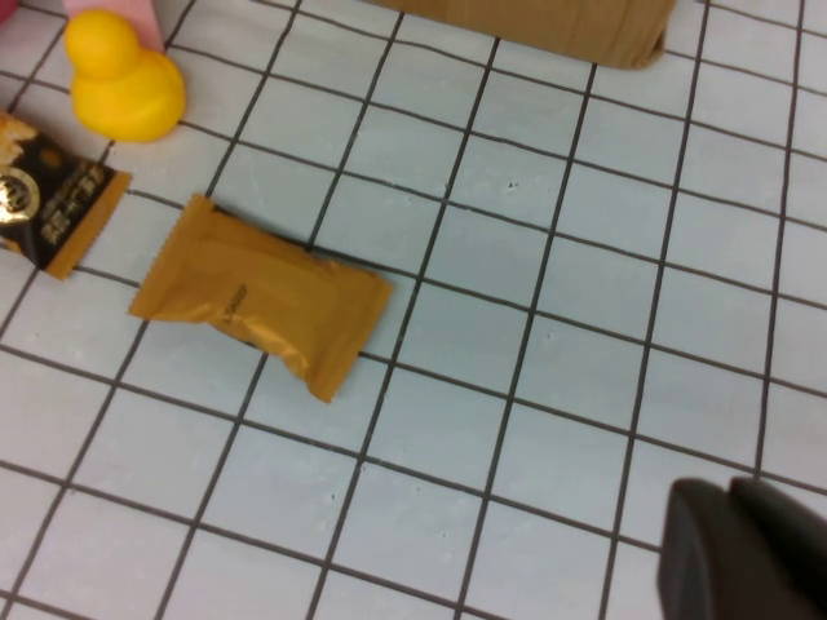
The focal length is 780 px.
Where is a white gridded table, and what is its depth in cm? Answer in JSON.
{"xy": [556, 324], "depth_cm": 32.2}
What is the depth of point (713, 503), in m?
0.10
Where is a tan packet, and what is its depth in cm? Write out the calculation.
Location: (260, 295)
Opposite edges: (161, 252), (362, 343)
Size in pixels = sqrt((362 - 161)**2 + (343 - 252)**2) = 221 px
True size ~ 8.7 cm
Distance = focal length * true size / size in pixels = 780 * 8.7 / 221 = 30.7 cm
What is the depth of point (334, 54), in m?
0.37
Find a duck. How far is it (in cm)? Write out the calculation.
Location: (123, 78)
Opposite edges: (79, 120), (144, 49)
Size in pixels = sqrt((144 - 79)**2 + (120 - 49)**2) = 96 px
True size ~ 4.1 cm
Distance = focal length * true size / size in pixels = 780 * 4.1 / 96 = 33.3 cm
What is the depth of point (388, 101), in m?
0.36
